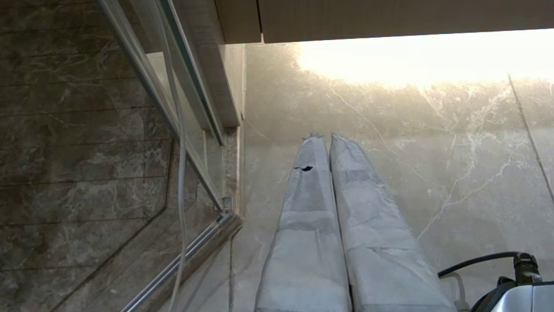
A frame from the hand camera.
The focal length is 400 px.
<question>Range to pixel [31, 145]?</question>
<answer>67.0 cm</answer>
<question>Given pixel [457, 285] and pixel [402, 150], return the one farther from the camera.</question>
<answer>pixel [402, 150]</answer>
<question>i need the depth for pixel [410, 100]</question>
<answer>71.9 cm</answer>
<question>Kindly provide the distance between pixel [491, 133] and pixel [83, 78].</question>
<answer>74.2 cm</answer>
<question>Give me the range from the camera to pixel [88, 32].</question>
<answer>78.8 cm</answer>
<question>Tell me the distance from the viewpoint to pixel [83, 78].</question>
<answer>73.8 cm</answer>
<question>So is pixel [491, 133] further from the camera than 35 cm, would you say? Reply YES or NO.</question>
<answer>YES</answer>
